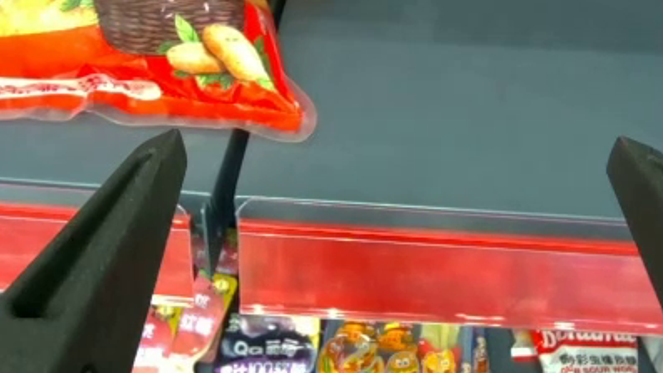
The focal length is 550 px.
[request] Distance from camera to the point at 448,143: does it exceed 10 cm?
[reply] yes
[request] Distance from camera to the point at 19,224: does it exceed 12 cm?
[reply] yes
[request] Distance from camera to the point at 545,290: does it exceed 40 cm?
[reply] no
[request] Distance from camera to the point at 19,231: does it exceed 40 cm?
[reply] no
